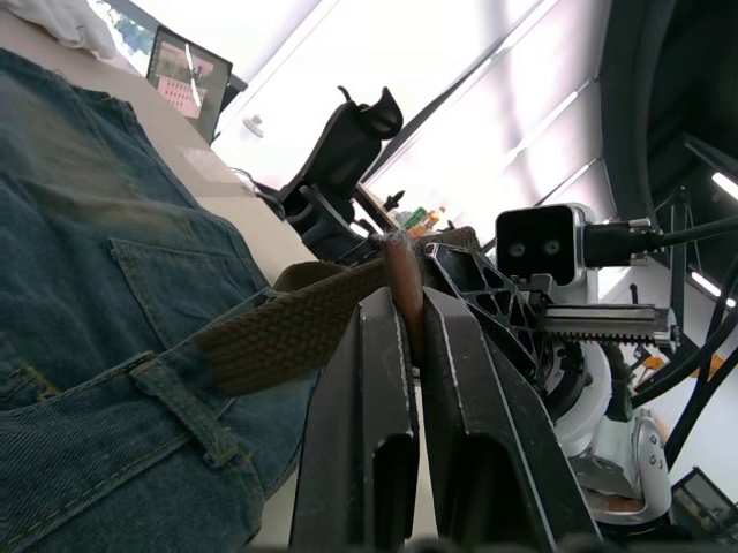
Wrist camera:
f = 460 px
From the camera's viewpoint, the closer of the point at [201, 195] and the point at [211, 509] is the point at [211, 509].
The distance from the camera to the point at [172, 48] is 80 centimeters.
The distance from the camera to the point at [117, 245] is 27 centimeters.
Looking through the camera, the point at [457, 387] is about 7 centimeters away.
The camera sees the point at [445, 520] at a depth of 7 centimeters.
